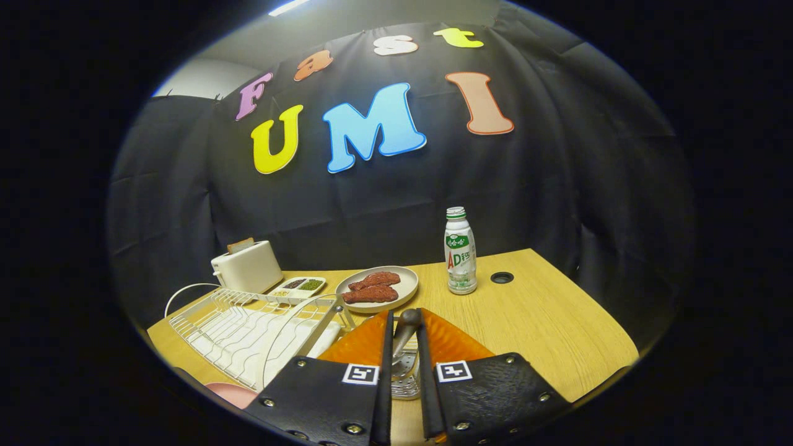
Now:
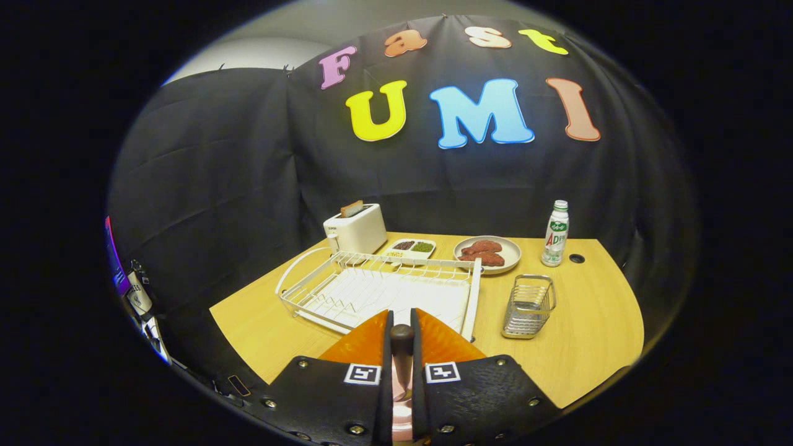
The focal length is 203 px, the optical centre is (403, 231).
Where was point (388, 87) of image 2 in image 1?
[287, 114]
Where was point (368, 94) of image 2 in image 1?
[269, 123]
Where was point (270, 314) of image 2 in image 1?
[180, 345]
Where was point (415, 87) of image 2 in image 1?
[312, 110]
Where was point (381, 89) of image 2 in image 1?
[281, 116]
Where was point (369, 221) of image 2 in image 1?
[255, 258]
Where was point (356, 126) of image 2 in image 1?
[256, 159]
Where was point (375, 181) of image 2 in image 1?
[272, 217]
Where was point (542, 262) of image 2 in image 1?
[450, 291]
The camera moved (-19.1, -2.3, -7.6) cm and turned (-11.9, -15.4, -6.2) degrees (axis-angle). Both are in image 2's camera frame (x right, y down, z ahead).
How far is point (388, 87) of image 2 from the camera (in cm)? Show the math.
Same point in image 1: (287, 114)
Lens distortion: too large to triangulate
Depth ≈ 64.6 cm
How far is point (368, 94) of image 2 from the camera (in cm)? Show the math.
Same point in image 1: (269, 123)
Lens distortion: too large to triangulate
Depth ≈ 68.7 cm
